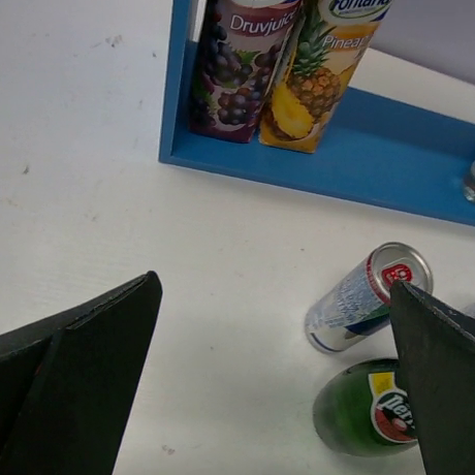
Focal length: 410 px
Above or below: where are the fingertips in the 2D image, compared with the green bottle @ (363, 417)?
Above

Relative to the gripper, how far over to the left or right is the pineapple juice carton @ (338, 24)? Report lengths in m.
Right by 0.043 meters

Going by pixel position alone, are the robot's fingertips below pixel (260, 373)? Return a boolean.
False

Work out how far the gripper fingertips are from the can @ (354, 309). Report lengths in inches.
Roughly 6.8 inches

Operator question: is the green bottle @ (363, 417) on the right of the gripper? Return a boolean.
True

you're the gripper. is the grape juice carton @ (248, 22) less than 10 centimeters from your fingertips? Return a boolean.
False

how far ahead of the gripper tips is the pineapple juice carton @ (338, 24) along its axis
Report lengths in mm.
Roughly 275 millimeters

